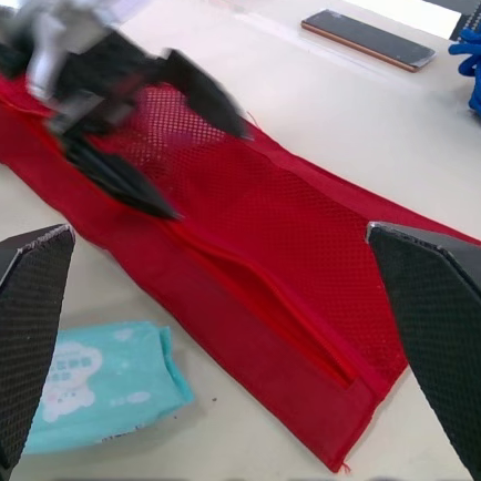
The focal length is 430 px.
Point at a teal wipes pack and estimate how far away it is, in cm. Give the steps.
Position in the image: (114, 381)
Edges: (89, 328), (111, 437)
Apparent span = √((111 - 89)² + (437 - 328)²) = 111 px
Real span ≈ 5.0 cm
Depth = focal length · real span / apparent span = 430 · 5.0 / 111 = 19.4 cm
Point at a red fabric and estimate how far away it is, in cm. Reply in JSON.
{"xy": [265, 270], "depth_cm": 25.7}
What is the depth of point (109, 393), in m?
0.195
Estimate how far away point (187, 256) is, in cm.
26.7
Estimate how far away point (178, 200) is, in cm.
29.9
